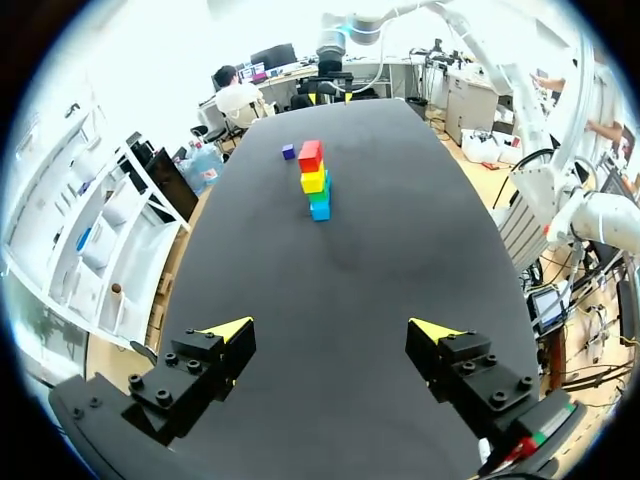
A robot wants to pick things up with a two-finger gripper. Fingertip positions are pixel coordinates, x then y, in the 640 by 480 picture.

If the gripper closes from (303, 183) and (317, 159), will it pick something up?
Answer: No

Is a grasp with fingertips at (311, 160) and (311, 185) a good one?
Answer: No

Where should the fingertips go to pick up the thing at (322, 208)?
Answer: [[296, 171], [327, 166]]

